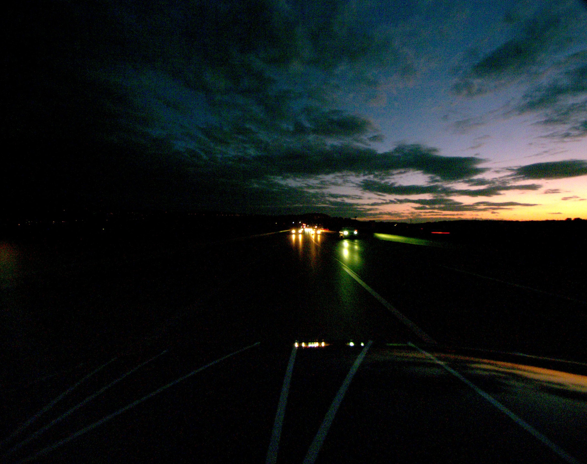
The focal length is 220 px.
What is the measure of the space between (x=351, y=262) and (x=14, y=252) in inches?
1357

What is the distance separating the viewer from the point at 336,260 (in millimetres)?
11097

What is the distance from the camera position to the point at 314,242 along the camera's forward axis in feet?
78.6

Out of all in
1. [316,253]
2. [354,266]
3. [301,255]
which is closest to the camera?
[354,266]

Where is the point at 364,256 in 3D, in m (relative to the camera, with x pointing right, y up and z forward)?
(4.02, -1.36, 12.24)

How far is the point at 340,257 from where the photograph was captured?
1213 cm

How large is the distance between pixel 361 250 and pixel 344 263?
6132 mm

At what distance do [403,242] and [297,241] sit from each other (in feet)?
38.4

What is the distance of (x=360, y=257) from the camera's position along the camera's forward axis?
38.2ft

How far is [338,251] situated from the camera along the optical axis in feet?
48.5

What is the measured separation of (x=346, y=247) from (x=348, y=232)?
642 inches

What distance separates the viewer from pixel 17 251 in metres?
24.4

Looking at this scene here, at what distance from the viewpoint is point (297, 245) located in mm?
21282

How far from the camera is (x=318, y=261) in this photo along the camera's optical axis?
35.4 ft

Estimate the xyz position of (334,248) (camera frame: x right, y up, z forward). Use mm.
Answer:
(3312, -1285, 17109)

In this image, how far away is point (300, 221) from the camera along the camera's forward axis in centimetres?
6441

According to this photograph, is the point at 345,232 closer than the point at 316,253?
No

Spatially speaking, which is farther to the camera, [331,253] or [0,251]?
[0,251]

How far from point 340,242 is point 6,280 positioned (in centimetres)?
2084

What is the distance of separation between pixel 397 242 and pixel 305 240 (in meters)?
10.6

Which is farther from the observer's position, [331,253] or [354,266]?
[331,253]

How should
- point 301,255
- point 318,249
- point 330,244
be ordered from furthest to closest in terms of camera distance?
point 330,244, point 318,249, point 301,255

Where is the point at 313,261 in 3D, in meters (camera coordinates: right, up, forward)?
(1.04, -1.48, 11.16)
